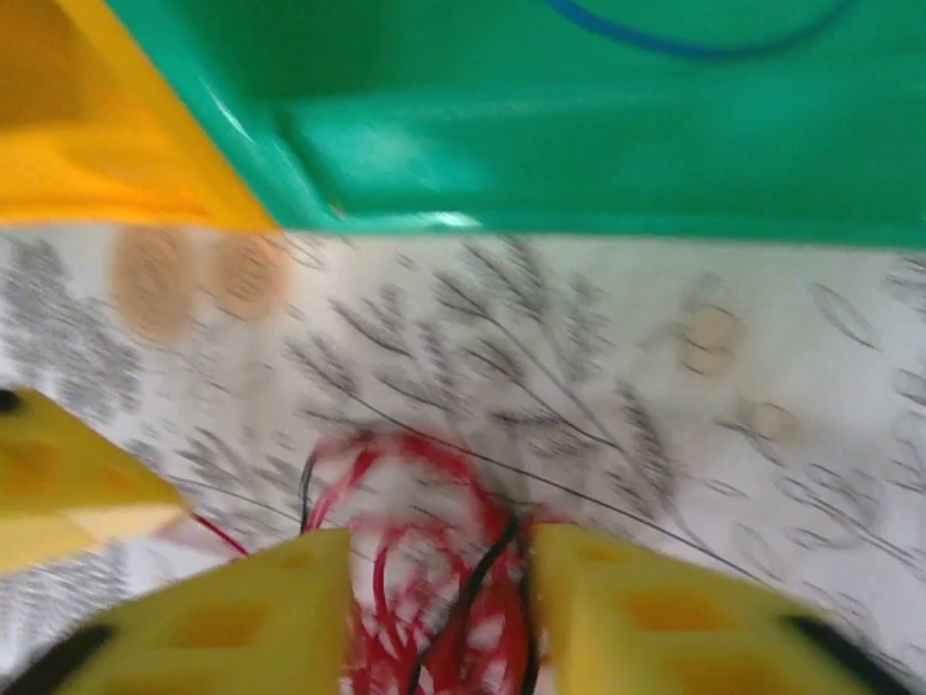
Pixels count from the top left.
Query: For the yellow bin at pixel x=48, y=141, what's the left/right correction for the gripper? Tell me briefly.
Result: About 3.4 in left, I think.
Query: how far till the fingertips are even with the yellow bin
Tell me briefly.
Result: Approx. 2.7 in.
